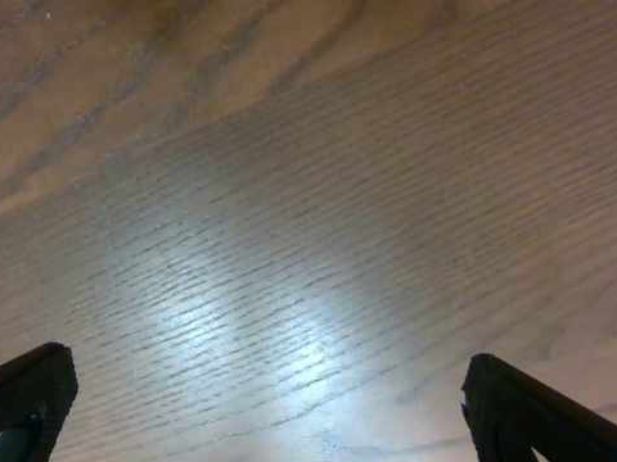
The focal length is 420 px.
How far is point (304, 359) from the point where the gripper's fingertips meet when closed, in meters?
0.130

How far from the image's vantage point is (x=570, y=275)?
0.219 m

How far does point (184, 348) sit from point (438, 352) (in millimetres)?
133

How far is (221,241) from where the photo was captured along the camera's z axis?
0.191 meters

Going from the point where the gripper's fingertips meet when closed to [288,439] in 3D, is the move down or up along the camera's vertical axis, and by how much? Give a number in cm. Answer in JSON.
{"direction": "down", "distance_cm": 8.6}

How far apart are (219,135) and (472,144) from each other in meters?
0.109

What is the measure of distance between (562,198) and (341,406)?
15.3cm

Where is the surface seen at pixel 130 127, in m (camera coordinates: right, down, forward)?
(-0.075, -0.044, 0.168)

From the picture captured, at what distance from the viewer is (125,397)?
0.217 metres

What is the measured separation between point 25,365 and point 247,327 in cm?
13.6

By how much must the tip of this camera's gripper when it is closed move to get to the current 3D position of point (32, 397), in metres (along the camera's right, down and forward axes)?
(-0.044, -0.002, -0.018)

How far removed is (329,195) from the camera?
0.189 m

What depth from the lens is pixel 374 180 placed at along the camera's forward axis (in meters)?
0.189

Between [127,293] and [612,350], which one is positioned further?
[612,350]

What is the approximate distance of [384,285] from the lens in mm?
209

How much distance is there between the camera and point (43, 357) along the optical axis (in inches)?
3.27

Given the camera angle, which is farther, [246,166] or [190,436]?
[190,436]

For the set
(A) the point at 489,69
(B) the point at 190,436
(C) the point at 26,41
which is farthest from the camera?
(B) the point at 190,436

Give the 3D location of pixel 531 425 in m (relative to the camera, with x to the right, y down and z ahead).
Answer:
(0.039, 0.034, 0.078)

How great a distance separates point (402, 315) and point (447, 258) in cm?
3.6

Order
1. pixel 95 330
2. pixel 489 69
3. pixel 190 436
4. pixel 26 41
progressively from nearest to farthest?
pixel 26 41 → pixel 489 69 → pixel 95 330 → pixel 190 436

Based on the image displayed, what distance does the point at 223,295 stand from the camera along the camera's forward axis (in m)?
0.201

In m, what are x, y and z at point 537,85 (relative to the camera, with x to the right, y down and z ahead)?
(0.094, -0.061, 0.182)

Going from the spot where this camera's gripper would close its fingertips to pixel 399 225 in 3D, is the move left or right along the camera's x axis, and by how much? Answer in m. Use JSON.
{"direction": "right", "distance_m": 0.051}

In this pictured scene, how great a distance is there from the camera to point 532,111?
18.6cm

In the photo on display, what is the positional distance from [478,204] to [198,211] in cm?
12.8

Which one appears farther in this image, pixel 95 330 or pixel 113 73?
pixel 95 330
